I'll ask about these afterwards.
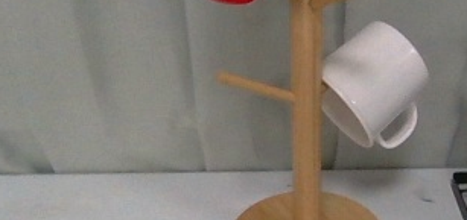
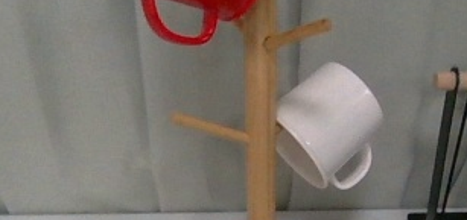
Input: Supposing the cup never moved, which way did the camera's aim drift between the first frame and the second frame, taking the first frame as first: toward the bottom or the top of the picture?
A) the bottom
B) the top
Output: B)
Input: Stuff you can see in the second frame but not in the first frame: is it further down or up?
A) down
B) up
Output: B)
